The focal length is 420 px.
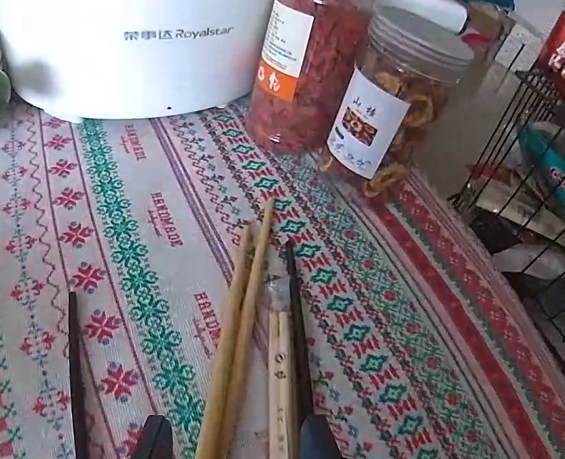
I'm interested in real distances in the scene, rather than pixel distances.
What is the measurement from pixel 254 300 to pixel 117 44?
6.69 inches

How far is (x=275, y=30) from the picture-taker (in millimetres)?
238

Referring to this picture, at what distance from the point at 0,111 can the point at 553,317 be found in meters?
0.532

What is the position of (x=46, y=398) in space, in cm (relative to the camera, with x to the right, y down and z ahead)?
(-10.1, 6.9, 14.6)

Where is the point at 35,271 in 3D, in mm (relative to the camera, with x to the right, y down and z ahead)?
(-125, 17, 185)

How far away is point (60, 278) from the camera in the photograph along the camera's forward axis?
186mm

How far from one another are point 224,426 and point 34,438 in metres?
0.082

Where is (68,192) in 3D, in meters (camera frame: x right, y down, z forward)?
(-0.124, -0.027, 0.224)

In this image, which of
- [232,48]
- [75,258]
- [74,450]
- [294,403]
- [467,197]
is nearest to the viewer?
[74,450]

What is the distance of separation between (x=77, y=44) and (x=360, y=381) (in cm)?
24.8

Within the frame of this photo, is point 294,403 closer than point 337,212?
Yes

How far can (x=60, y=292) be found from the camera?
18.1cm

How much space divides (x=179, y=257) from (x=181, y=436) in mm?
93

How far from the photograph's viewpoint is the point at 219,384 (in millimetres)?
167

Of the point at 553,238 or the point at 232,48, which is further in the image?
the point at 553,238

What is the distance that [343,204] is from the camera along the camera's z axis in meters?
0.275

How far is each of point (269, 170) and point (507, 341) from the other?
18.8 centimetres

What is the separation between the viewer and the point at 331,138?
0.876 ft

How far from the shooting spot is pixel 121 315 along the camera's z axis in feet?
0.595

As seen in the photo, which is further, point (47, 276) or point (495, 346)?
point (495, 346)

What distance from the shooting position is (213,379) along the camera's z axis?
16.8cm

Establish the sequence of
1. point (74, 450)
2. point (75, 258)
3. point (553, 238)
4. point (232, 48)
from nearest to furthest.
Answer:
point (74, 450), point (75, 258), point (232, 48), point (553, 238)

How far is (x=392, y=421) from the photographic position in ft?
0.581
